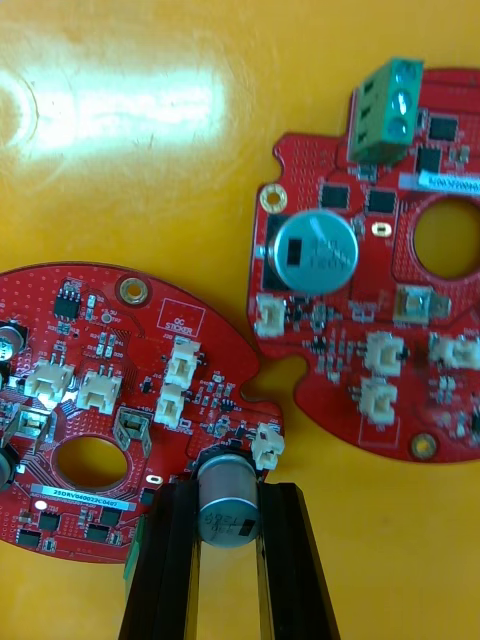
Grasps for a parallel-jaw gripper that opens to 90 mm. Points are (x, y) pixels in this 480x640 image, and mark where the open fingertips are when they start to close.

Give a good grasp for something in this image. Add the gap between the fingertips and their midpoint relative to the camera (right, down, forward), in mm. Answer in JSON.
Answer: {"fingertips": [[301, 121], [447, 123]], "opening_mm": 32, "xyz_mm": [31, -40, 84]}

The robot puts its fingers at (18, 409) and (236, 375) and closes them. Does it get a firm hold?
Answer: No

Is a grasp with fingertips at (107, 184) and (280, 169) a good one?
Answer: No

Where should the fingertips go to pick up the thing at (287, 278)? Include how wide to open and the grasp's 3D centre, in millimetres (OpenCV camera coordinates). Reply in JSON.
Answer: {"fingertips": [[216, 256], [388, 254]], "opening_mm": 38, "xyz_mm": [16, -12, 86]}

